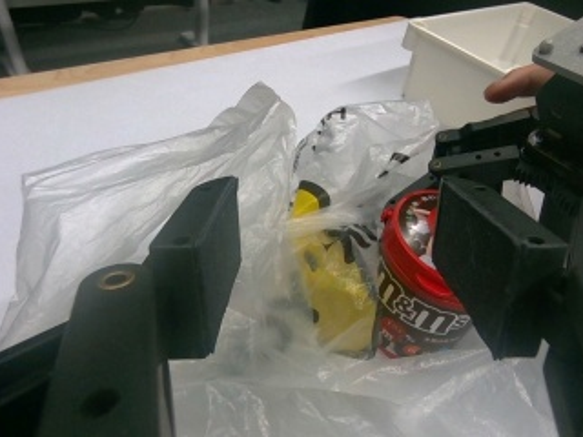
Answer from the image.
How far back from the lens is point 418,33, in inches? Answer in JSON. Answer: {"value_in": 14.7}
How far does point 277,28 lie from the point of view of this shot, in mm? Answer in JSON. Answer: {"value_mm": 2107}
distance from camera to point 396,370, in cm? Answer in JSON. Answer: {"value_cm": 20.2}
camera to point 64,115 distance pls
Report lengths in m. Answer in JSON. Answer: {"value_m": 0.322}
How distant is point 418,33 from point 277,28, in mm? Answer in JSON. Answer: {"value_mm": 1937}
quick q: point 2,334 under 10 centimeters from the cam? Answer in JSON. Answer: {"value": false}
